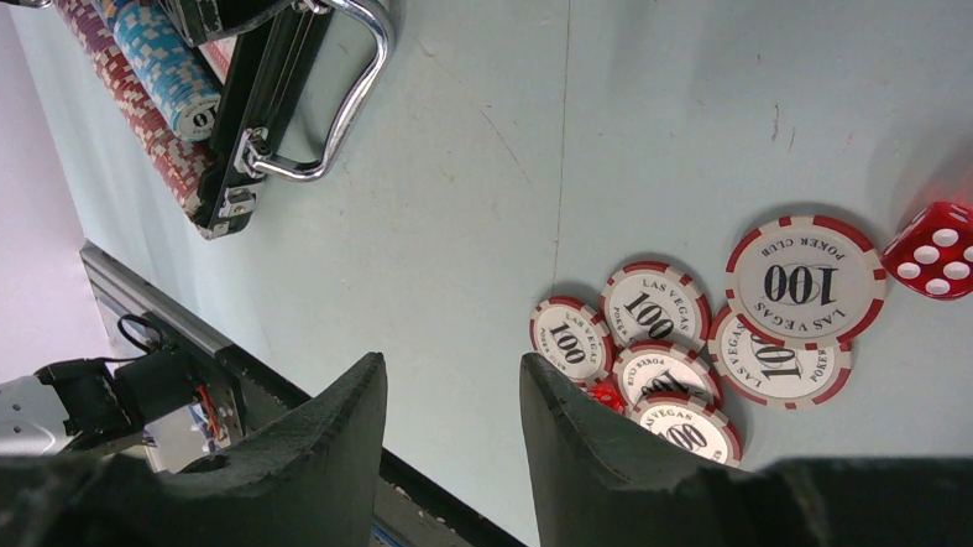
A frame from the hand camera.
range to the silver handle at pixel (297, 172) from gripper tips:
179 mm
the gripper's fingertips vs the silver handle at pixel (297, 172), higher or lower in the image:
Lower
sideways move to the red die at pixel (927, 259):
Right: 111 mm
